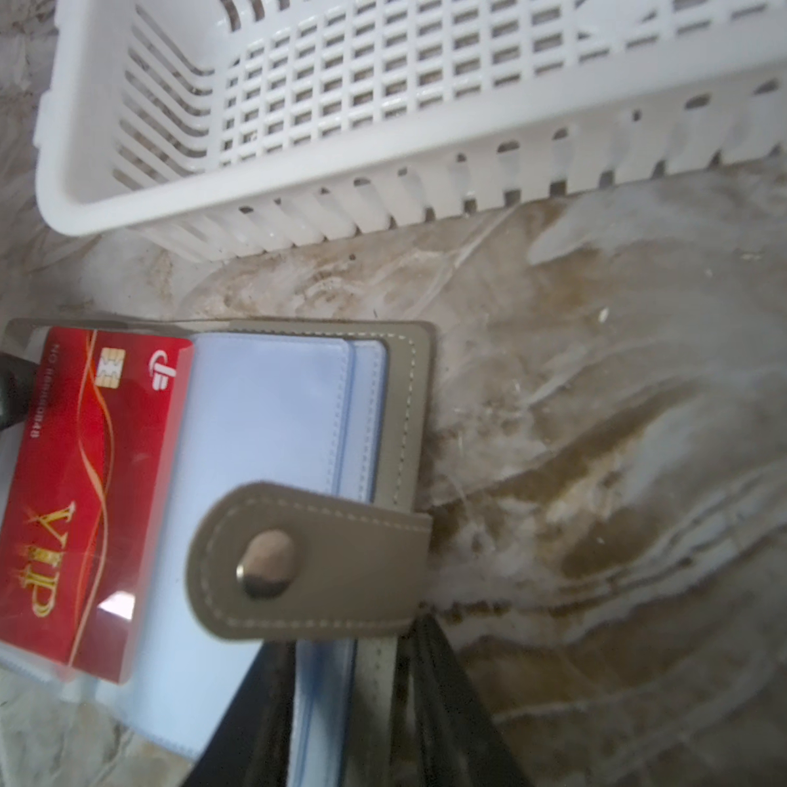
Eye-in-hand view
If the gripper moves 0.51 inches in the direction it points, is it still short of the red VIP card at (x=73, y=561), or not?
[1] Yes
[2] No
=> [1] Yes
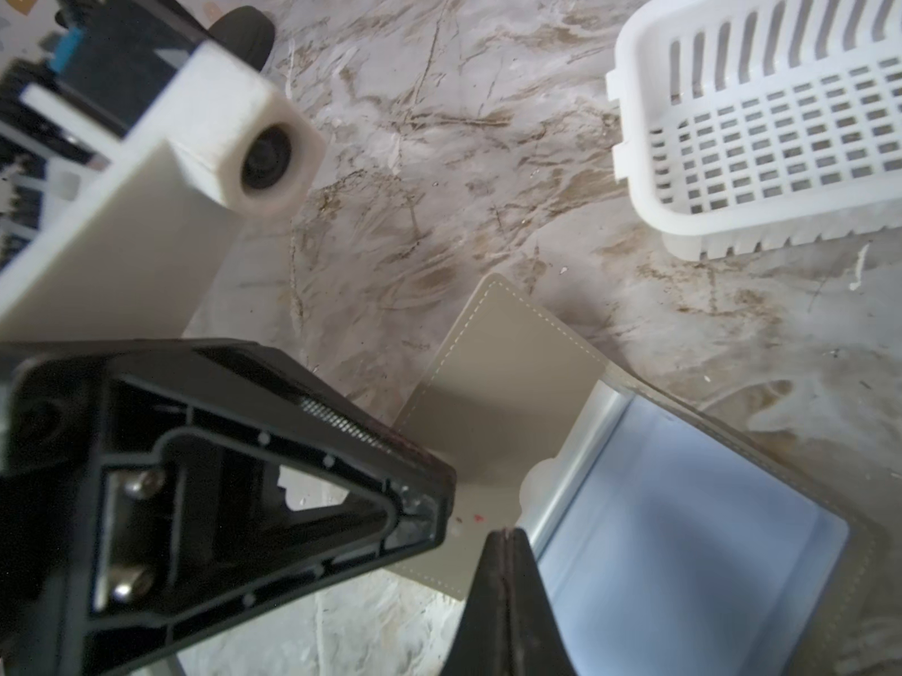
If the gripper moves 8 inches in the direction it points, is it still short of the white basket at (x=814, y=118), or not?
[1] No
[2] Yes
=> [1] No
